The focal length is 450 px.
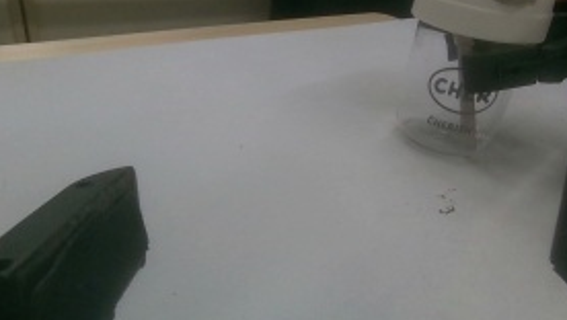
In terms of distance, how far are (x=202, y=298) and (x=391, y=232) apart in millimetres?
103

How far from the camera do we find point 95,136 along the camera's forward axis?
0.28 m

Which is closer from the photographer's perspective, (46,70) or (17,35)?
(46,70)

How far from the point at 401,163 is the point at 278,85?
136 mm

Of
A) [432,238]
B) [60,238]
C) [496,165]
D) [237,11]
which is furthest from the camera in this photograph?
[237,11]

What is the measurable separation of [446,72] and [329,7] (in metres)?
1.31

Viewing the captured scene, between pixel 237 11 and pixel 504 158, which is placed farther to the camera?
pixel 237 11

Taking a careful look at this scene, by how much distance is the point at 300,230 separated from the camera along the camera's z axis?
0.737 ft

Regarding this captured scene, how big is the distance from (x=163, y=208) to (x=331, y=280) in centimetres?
9.1

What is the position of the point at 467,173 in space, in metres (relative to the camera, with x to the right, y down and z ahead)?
(0.123, 0.009, 0.292)

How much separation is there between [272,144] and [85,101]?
0.13 metres

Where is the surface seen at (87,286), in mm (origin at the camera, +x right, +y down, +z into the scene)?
(-31, 20, 73)

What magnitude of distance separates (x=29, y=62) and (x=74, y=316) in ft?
1.13

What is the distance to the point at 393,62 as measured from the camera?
0.47m

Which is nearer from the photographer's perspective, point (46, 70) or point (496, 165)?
point (496, 165)

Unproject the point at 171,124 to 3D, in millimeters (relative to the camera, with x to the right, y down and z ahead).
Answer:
(-74, -24, 300)

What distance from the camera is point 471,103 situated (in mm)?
280

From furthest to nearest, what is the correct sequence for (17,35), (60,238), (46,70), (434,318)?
(17,35) → (46,70) → (434,318) → (60,238)

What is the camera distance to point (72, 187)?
0.274 feet

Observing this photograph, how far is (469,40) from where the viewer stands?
25.9 centimetres

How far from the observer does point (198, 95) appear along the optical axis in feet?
1.13

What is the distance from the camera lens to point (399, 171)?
284mm

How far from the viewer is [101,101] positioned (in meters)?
0.32
